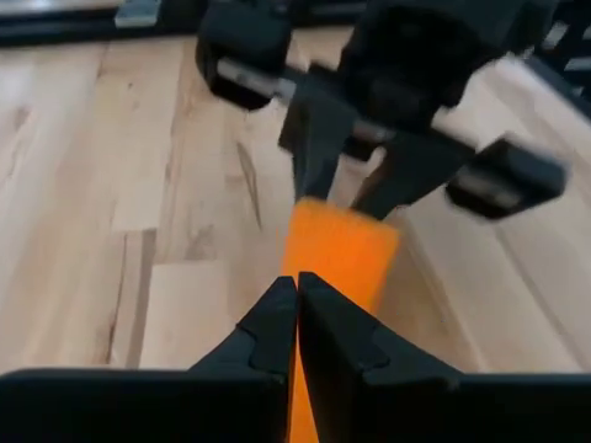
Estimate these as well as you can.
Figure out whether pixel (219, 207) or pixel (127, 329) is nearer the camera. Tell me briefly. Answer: Weighing pixel (127, 329) against pixel (219, 207) for camera distance, the nearer is pixel (127, 329).
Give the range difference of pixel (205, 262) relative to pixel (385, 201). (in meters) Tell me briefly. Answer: Pixel (205, 262) is more remote from the camera than pixel (385, 201) by 0.061 m.
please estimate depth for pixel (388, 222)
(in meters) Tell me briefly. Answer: Measured from the camera, pixel (388, 222) is 0.280 m away.
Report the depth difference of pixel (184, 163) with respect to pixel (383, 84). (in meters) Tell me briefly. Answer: With pixel (383, 84) set to zero depth, pixel (184, 163) sits at 0.130 m.
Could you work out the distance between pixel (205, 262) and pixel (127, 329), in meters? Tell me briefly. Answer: The estimated distance from pixel (127, 329) to pixel (205, 262) is 0.061 m.
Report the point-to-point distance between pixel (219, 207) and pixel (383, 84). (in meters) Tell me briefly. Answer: The 3D distance between pixel (219, 207) and pixel (383, 84) comes to 0.146 m.
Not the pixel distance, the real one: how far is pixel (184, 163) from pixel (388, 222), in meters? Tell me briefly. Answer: In the real scene, pixel (184, 163) and pixel (388, 222) are separated by 0.167 m, point to point.
